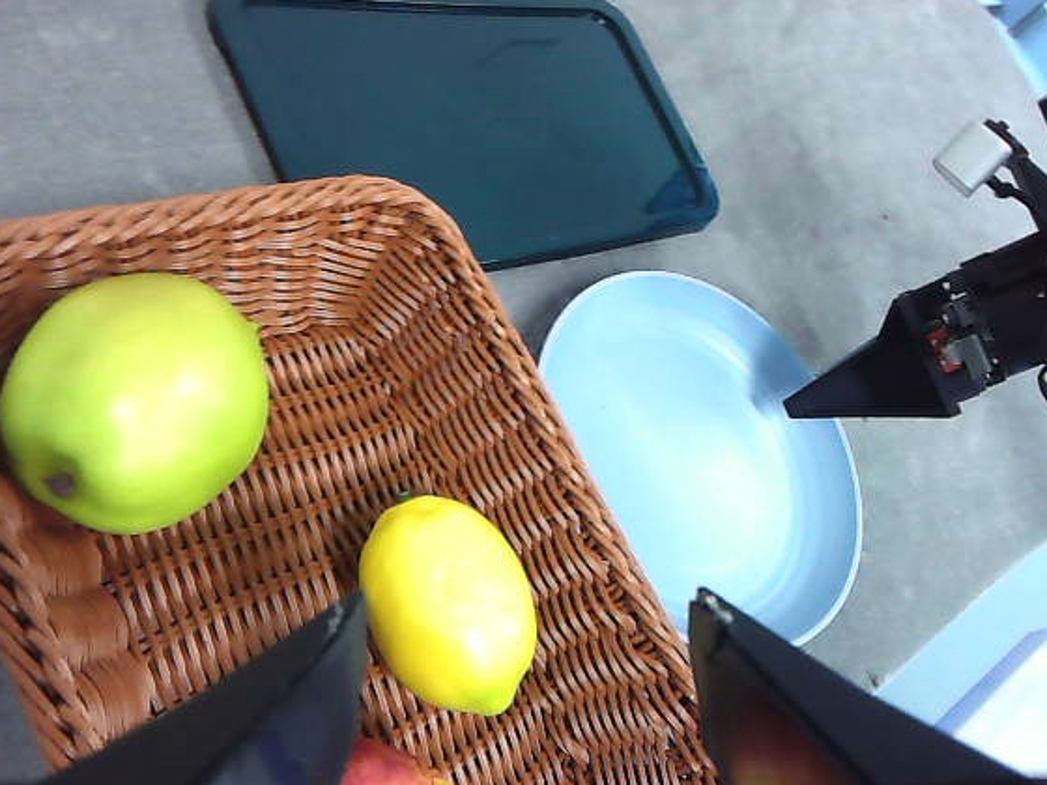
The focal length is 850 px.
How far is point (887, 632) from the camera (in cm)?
46.8
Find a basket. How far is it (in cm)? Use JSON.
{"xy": [535, 466], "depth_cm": 33.3}
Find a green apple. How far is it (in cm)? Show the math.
Pixel: (133, 400)
Endpoints: (67, 517), (207, 285)
Apparent size = sqrt((207 - 67)^2 + (517 - 285)^2) = 271 px
Actual size: about 8.2 cm
Distance = focal length * actual size / apparent size = 850 * 8.2 / 271 = 25.7 cm
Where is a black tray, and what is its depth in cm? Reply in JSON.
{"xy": [462, 122], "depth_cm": 45.2}
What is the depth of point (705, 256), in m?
0.511
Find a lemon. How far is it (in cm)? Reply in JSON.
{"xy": [451, 602], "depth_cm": 27.7}
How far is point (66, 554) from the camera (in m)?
0.262
